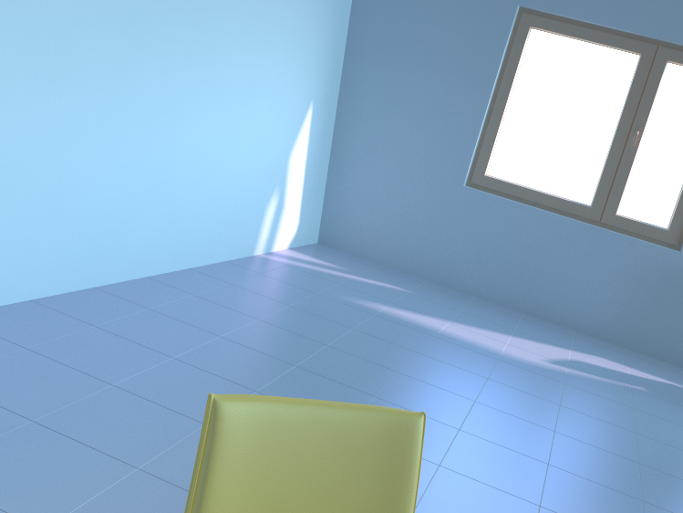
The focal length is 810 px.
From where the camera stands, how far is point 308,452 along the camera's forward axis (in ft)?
3.81

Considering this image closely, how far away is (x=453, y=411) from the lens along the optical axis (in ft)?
10.9

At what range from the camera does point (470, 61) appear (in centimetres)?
545

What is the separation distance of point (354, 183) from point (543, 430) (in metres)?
2.81

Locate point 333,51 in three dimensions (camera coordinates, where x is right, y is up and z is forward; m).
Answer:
(-0.06, 1.41, 5.50)

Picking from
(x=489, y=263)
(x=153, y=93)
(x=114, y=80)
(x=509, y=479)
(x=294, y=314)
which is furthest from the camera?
(x=489, y=263)

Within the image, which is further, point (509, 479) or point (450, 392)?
point (450, 392)

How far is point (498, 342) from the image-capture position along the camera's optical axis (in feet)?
15.1

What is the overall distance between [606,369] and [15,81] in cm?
350

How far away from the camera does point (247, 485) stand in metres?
1.12

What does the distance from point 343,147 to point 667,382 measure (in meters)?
2.66

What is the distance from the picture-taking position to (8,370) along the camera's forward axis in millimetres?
2607

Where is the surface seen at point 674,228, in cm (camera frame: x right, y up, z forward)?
(217, 18, 521)

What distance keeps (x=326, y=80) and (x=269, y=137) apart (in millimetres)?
944

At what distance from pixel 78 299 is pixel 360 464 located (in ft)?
8.13

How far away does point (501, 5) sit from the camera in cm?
534

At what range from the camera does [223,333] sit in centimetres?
349

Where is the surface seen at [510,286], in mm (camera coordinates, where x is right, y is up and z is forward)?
(1158, -203, 5536)

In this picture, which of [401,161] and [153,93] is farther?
[401,161]

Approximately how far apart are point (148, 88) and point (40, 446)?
1.76 m

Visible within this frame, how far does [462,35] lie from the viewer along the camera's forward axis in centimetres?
545

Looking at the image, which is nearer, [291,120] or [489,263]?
[291,120]

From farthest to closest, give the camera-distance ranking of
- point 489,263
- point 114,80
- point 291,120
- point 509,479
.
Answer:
point 489,263, point 291,120, point 114,80, point 509,479
